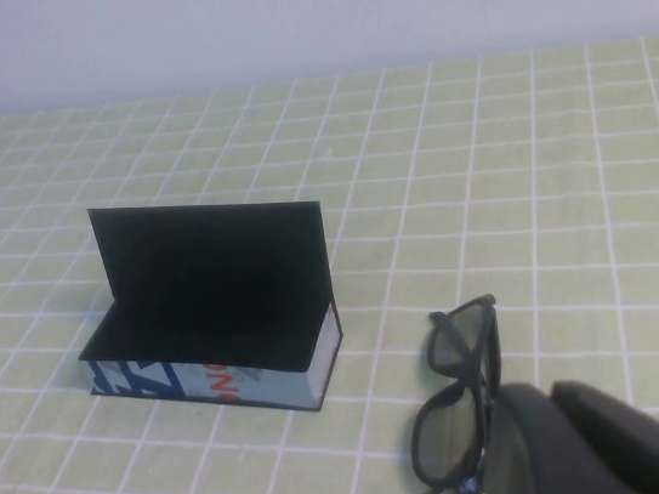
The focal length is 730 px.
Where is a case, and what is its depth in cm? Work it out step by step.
Position in the image: (211, 305)
Endpoints: (207, 400), (219, 205)
Size in pixels = √((219 − 207)² + (400 − 205)²) = 195 px
True size ≈ 12.6 cm
Depth = focal length × true size ÷ size in pixels = 730 × 12.6 ÷ 195 = 47.2 cm
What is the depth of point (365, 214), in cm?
58.0
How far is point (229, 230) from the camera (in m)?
0.45
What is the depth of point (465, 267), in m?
0.50
